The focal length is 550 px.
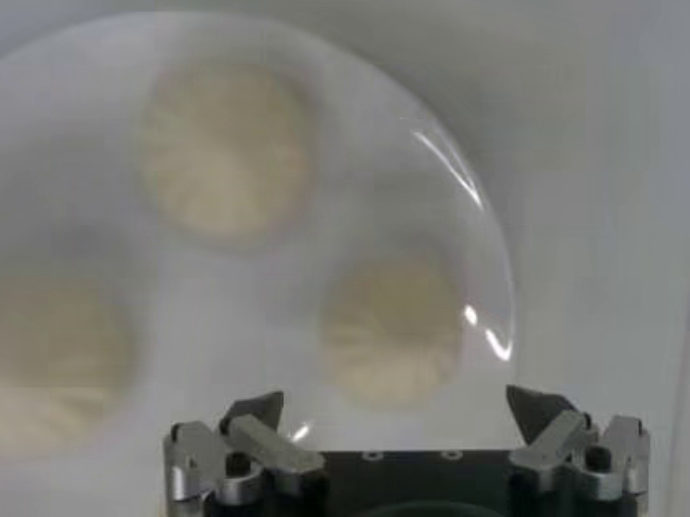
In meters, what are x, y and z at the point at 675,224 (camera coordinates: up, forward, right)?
(0.024, 0.373, 0.234)

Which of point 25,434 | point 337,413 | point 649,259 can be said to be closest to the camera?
point 25,434

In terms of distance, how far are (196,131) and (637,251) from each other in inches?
11.58

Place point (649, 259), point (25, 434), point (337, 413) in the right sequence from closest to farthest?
point (25, 434) < point (337, 413) < point (649, 259)

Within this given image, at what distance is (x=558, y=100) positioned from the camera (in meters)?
0.341

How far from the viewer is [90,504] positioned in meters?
0.270

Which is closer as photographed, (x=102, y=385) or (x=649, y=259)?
(x=102, y=385)

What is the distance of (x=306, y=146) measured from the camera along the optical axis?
11.33 inches

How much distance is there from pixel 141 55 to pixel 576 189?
0.264m

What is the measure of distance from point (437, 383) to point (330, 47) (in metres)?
0.194

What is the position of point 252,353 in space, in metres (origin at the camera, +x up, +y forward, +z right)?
(-0.051, 0.291, -0.048)

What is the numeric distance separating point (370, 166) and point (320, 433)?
150 millimetres

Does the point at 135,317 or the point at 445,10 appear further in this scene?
the point at 445,10

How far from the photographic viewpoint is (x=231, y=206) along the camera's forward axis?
0.927 ft

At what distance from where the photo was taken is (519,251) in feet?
1.109

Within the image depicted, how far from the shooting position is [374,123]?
0.290m

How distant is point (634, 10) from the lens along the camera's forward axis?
13.95 inches

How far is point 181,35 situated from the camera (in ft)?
0.841

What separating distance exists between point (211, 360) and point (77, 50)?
15.6 centimetres

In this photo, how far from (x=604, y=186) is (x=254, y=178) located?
22.9 centimetres

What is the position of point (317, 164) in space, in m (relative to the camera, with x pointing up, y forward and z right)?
(0.049, 0.291, -0.014)

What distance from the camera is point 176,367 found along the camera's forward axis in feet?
0.920

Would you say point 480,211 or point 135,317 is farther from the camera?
point 480,211
